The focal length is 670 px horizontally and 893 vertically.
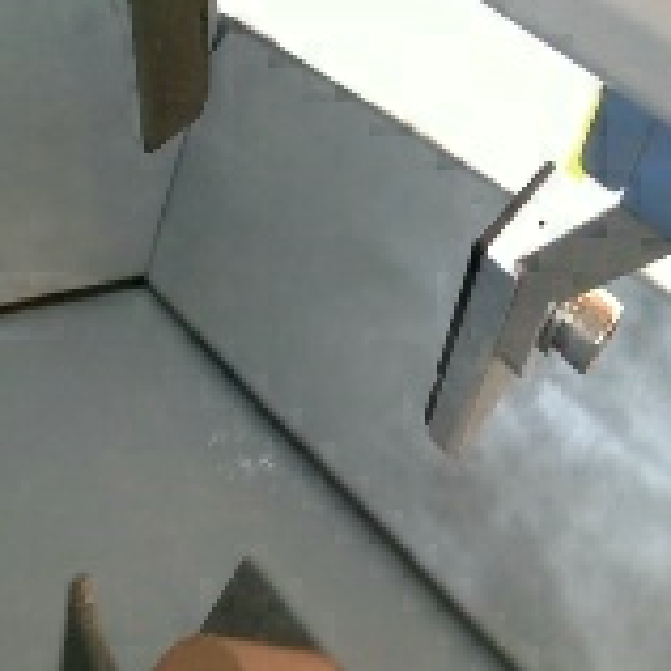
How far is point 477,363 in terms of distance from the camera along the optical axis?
11.4 centimetres

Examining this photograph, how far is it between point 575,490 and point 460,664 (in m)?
0.103

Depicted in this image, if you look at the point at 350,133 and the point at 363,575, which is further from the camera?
the point at 350,133

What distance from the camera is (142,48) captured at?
0.120 m

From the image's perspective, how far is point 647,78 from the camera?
0.232ft

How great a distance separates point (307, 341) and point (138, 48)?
364 millimetres

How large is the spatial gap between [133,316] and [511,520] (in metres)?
0.297

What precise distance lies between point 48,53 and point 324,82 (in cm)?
22.4

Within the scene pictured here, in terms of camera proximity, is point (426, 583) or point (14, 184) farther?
point (14, 184)

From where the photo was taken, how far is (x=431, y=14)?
62.5 cm

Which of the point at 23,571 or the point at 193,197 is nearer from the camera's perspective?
the point at 23,571

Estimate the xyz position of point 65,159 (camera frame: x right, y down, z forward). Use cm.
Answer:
(-20.7, -10.2, 49.5)

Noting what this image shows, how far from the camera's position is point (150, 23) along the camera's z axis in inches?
4.72

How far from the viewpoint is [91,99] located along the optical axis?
20.39 inches

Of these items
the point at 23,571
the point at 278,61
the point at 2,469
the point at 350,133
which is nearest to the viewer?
the point at 23,571

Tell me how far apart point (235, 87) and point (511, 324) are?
1.736ft

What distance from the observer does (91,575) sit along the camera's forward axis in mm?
323

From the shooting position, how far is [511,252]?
104mm

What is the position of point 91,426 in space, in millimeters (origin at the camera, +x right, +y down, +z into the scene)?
(-153, 43, 401)

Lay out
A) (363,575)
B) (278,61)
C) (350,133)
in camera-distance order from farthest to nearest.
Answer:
(278,61), (350,133), (363,575)

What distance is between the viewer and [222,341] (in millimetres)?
498

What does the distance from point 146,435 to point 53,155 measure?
0.191m

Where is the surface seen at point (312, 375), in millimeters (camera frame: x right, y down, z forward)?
(-17, 21, 470)
